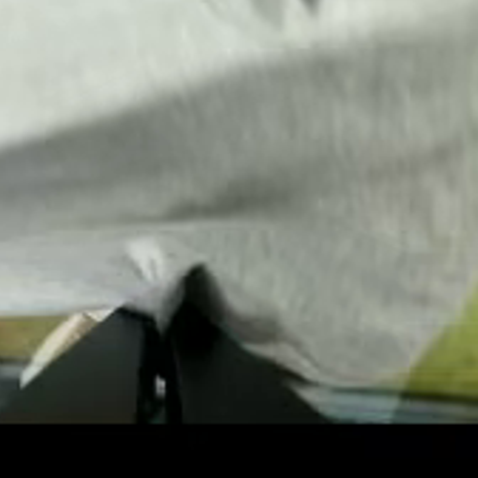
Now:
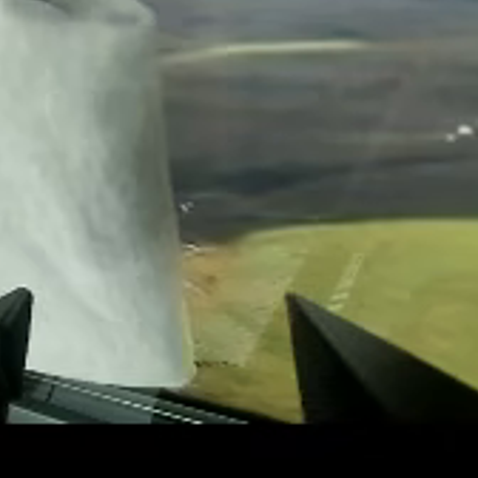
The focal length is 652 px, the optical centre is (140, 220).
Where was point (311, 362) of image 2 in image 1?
on the gripper
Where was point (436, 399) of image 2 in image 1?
on the gripper
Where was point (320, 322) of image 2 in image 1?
on the gripper
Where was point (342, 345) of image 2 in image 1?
on the gripper
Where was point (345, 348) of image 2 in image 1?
on the gripper
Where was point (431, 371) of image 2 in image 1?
on the gripper
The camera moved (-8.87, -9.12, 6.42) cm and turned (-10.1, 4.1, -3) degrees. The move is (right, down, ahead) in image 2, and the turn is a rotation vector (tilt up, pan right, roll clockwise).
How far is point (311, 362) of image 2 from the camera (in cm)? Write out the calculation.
In image 1: it moves with the camera, so can't triangulate
Depth by eye ≈ 14.8 cm
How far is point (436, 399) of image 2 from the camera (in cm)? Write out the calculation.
In image 1: it moves with the camera, so can't triangulate
Depth by eye ≈ 10.7 cm
